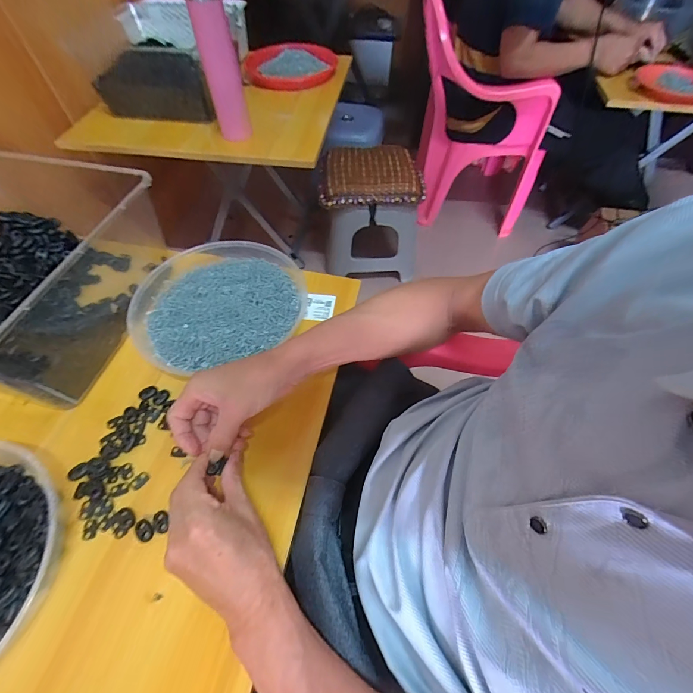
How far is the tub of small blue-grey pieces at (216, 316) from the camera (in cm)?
48.0
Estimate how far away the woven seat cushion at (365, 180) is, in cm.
100.7
